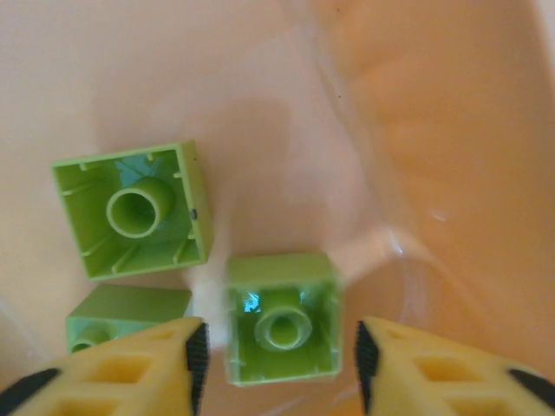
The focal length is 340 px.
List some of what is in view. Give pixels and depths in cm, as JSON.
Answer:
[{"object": "upturned green brick", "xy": [282, 329], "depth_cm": 10.2}]

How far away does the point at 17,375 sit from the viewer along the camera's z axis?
113 millimetres

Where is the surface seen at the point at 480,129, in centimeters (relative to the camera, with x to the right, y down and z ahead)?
(3.8, -1.4, 6.4)

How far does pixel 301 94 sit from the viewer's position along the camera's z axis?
102 millimetres

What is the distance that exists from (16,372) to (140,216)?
0.240 feet

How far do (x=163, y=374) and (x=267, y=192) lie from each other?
0.199ft

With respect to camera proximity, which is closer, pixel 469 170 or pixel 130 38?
pixel 469 170

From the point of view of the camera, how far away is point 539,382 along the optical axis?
0.194 feet

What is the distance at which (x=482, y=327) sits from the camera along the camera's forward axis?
92 mm

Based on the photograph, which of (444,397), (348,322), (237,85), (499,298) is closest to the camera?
(444,397)

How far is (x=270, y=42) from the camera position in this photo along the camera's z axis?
0.322 feet

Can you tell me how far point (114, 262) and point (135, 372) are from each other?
0.115ft

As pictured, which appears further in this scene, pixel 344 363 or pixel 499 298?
pixel 344 363

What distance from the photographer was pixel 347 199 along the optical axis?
0.11 meters

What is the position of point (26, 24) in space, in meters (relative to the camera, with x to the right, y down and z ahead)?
(-0.070, -0.050, 0.093)

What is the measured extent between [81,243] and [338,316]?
7.2 centimetres

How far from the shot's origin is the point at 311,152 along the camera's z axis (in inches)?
4.17

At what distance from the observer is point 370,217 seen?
11.2 cm
